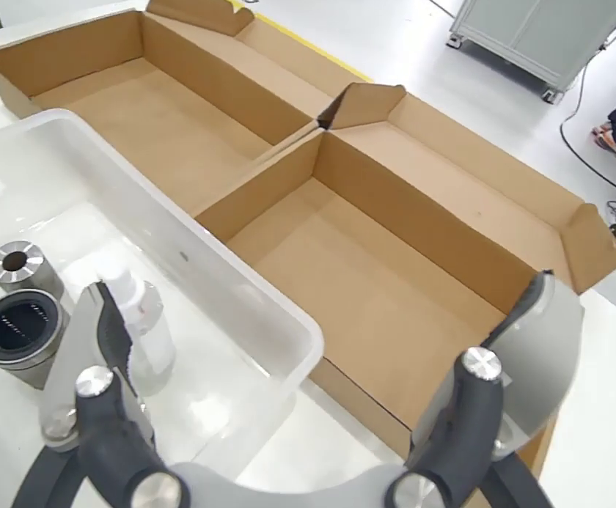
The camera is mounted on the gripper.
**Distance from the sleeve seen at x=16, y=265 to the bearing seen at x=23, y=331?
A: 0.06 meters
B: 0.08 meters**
A: 0.06 meters

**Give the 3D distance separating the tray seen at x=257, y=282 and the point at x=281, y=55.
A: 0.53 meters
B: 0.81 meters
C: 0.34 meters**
A: 0.53 meters

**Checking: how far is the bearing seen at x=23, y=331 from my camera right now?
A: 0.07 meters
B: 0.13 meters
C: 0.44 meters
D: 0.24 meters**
D: 0.24 meters

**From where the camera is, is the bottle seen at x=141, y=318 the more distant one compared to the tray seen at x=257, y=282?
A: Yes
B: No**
B: No

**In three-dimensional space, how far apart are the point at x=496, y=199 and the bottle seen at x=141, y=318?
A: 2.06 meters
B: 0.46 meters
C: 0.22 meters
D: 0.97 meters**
B: 0.46 meters

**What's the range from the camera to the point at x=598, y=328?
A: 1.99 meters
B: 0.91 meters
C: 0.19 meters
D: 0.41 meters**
D: 0.41 meters

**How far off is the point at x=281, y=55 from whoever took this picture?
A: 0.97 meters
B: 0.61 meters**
B: 0.61 meters

